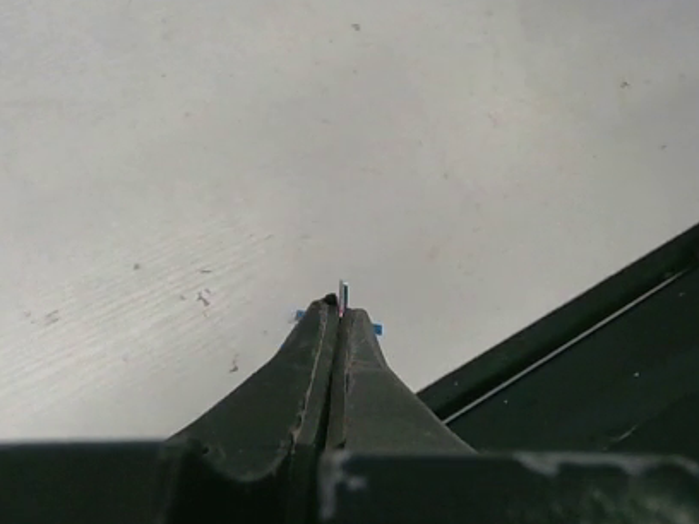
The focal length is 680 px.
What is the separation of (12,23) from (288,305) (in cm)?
23.8

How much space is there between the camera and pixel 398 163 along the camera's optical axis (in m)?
0.422

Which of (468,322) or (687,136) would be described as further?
(687,136)

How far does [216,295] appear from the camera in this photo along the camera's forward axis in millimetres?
394

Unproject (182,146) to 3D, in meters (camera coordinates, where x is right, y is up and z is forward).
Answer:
(-0.100, 0.070, 0.405)

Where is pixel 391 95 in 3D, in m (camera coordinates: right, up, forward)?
(0.027, 0.107, 0.429)

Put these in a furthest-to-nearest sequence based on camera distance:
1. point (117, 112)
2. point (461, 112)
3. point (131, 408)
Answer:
point (461, 112) > point (117, 112) > point (131, 408)

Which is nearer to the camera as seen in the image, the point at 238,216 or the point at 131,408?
the point at 131,408

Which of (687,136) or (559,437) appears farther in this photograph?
(687,136)

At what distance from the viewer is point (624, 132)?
449mm

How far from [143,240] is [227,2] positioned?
0.527 ft

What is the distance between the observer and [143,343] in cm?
38.4

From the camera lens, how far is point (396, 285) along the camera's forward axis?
40.9 centimetres

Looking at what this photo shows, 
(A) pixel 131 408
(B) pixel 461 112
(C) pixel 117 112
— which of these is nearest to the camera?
(A) pixel 131 408

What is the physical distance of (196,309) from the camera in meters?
0.391

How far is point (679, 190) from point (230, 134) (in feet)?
0.982

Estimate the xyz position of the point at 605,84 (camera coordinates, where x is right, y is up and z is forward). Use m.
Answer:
(0.176, 0.121, 0.453)

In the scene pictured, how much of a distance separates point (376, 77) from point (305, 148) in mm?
67

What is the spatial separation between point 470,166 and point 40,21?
0.279 metres

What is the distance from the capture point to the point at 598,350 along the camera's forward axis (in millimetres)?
420

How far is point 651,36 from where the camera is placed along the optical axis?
464 mm

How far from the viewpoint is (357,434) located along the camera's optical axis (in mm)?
80

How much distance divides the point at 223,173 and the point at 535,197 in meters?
0.198
